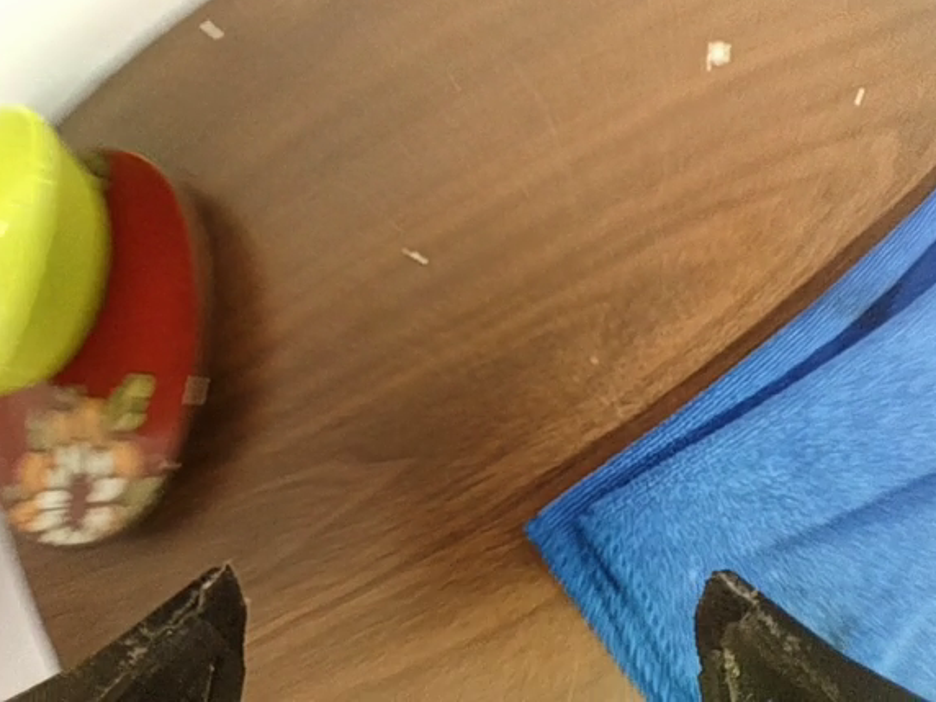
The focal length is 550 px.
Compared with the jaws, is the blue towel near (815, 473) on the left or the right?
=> Right.
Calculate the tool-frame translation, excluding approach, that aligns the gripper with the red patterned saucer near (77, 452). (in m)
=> Left by 0.149 m; down by 0.028 m.
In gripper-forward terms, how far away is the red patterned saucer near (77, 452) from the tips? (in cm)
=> 7.1 cm.
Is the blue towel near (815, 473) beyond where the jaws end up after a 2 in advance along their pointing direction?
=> No.
